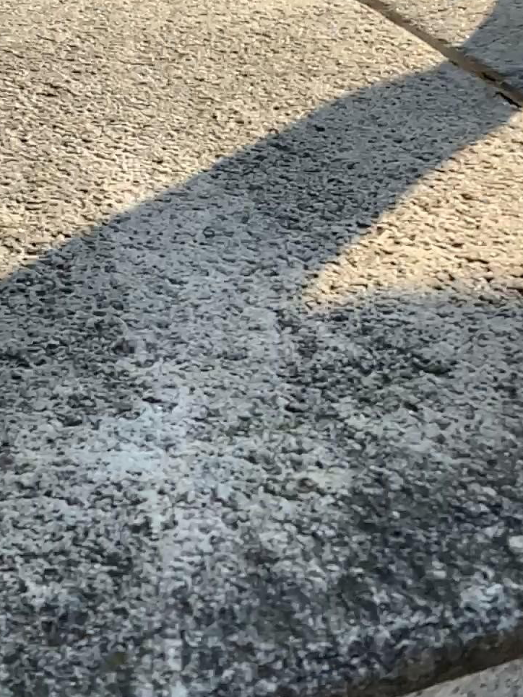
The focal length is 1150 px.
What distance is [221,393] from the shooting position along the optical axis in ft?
1.84

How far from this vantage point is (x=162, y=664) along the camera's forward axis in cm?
43

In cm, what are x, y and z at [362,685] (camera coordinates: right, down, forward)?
(4, 13, 45)

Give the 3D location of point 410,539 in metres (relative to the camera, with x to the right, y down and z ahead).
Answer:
(0.06, 0.08, 0.48)

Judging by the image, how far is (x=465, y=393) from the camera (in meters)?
0.56

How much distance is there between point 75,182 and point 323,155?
0.17 metres

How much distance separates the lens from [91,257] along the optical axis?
66cm

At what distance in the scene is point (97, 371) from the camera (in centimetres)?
57

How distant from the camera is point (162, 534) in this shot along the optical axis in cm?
48

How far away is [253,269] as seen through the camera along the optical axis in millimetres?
656

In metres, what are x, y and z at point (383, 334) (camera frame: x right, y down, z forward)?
(0.06, -0.01, 0.60)

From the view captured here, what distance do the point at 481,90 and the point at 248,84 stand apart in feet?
0.59

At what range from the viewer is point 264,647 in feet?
1.43

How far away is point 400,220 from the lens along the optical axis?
0.70 m
